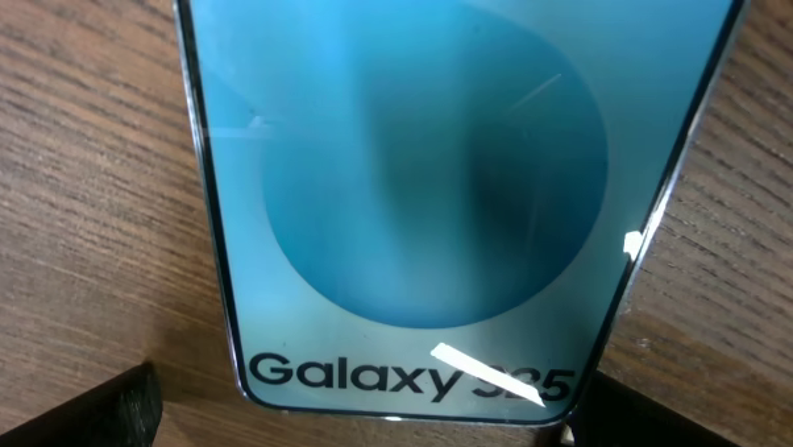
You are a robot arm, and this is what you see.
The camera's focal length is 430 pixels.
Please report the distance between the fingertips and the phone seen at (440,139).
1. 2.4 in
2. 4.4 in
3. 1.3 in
1
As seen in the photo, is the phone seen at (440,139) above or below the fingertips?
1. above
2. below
1
